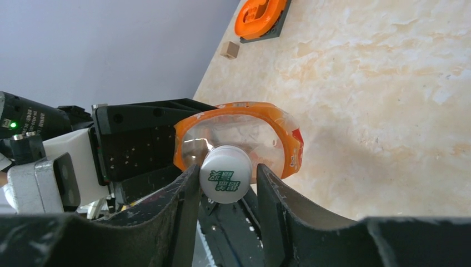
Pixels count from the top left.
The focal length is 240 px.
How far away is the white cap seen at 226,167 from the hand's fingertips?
1.7cm
